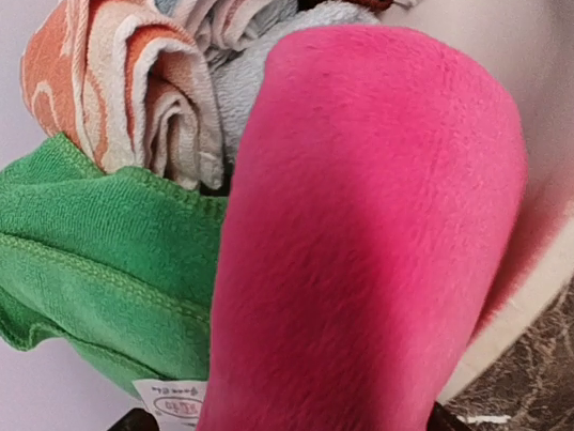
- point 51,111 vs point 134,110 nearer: Point 134,110
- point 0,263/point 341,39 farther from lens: Point 0,263
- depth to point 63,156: 122 mm
